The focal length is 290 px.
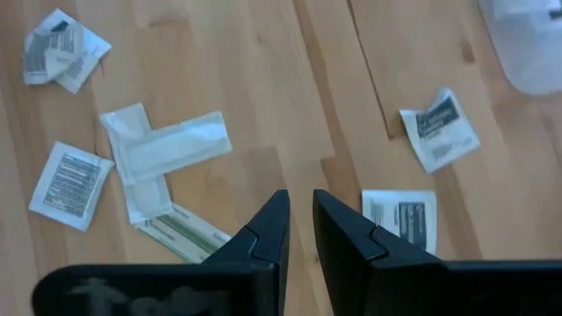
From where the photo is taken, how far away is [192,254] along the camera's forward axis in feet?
0.717

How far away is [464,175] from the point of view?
0.222m

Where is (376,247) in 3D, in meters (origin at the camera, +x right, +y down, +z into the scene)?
(0.022, 0.020, 0.064)

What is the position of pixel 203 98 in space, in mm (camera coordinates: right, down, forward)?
(-61, -47, 231)

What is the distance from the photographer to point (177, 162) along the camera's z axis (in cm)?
22.5

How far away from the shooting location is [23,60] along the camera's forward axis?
9.01 inches

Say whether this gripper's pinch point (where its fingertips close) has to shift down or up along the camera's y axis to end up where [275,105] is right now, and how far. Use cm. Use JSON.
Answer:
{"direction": "up", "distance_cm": 5.9}

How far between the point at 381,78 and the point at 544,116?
13.3cm

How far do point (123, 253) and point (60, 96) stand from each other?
0.453 ft

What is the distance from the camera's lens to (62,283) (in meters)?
0.032

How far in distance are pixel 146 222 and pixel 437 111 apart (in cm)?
24.6

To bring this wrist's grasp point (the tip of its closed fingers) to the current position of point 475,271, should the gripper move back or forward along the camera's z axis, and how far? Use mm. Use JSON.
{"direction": "back", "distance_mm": 75}

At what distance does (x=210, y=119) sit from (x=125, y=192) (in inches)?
3.46

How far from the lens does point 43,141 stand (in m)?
0.228

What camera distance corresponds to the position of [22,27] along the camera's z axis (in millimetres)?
237

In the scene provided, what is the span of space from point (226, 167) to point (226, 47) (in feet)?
0.322

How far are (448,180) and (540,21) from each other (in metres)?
0.127

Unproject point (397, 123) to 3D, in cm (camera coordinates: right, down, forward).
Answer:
(9.4, -2.7, 22.7)

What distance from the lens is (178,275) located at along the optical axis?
0.033 m

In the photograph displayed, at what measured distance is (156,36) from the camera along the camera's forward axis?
0.773ft

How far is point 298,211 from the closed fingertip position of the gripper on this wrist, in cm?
11.5

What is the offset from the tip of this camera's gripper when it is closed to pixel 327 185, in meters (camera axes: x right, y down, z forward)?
(0.027, 0.004, 0.114)
